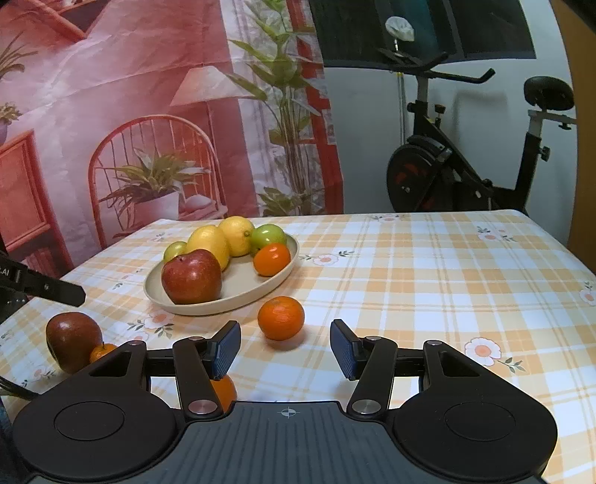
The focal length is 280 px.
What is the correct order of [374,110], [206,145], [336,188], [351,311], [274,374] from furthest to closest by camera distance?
[374,110] → [336,188] → [206,145] → [351,311] → [274,374]

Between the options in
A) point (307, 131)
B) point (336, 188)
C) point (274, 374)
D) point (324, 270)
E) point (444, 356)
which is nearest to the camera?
point (444, 356)

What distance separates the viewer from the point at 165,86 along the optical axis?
0.649 meters

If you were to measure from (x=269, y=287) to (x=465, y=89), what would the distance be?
1.454m

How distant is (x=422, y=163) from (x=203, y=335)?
1.254 m

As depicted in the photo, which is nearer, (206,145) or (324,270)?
(324,270)

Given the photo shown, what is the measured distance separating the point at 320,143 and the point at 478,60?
3.097 feet

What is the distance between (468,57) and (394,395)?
1.668 metres

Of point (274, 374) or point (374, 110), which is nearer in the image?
point (274, 374)

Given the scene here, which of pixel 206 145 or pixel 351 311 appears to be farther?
pixel 206 145

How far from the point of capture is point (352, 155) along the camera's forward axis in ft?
4.759

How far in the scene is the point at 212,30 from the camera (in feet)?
2.119

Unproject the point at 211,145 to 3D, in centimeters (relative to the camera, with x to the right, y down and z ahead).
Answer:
(-23.0, -36.0, 79.2)

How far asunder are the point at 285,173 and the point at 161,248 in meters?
0.594

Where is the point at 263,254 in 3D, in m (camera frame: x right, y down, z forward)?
(-0.025, -0.006, 0.309)

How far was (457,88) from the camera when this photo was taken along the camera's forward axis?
39.84 inches

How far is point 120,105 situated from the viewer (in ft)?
1.960

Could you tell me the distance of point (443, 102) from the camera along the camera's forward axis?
3.752 ft

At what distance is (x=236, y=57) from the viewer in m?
0.725

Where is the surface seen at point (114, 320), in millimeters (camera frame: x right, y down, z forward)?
(-211, 74, 290)

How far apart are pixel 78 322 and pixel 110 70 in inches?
29.83

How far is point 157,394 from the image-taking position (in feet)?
0.597

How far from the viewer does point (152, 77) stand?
0.618 meters
